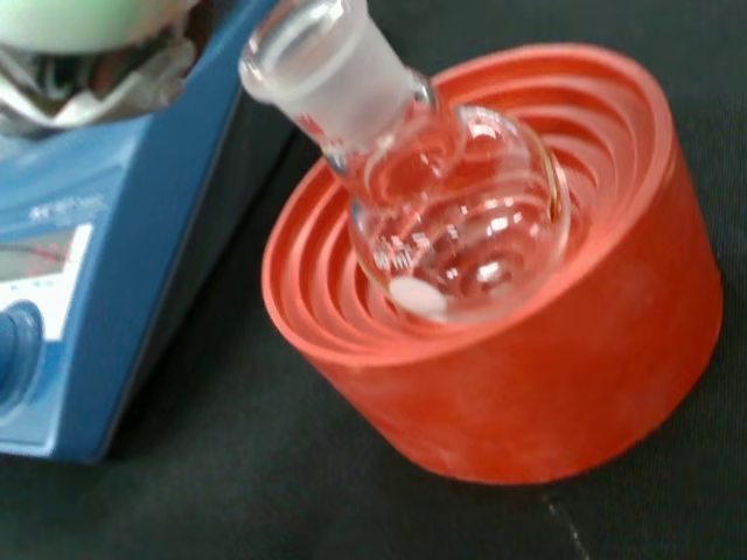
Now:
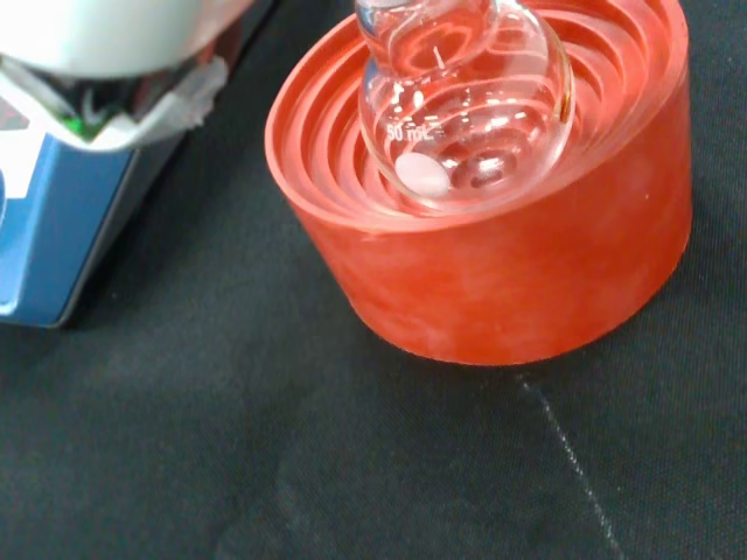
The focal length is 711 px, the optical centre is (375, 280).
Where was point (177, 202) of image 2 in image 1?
[212, 320]
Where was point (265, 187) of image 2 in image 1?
hidden
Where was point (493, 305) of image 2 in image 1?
[498, 426]
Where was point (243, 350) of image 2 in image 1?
[268, 476]
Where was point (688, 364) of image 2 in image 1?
[726, 477]
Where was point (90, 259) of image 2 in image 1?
[125, 390]
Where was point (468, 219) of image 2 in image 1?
[449, 346]
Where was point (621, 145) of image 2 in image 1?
[603, 253]
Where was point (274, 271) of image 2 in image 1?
[299, 387]
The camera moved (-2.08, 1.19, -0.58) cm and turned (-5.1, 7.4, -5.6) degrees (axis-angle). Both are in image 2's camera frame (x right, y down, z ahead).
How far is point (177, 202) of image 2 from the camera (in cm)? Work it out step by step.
Same point in image 1: (212, 320)
Lens distortion: small
Without the rotation = (212, 320) rotated by (5.1, -7.4, 5.6) degrees = (112, 236)
Parallax in x = 112 - 177 = -65 px
Pixels from centre = 112 - 375 = -263 px
Depth = (focal length * move right - pixels from centre * move ahead) / parallax = (711 * (-2.08) - (-263) * (-0.58)) / (-65) = (-1478.88 - 152.54) / (-65) = -1631.42 / (-65) = 25.1 cm
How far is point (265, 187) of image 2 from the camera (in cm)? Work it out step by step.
Same point in image 1: hidden, so can't triangulate
Depth by eye ~ 23.6 cm
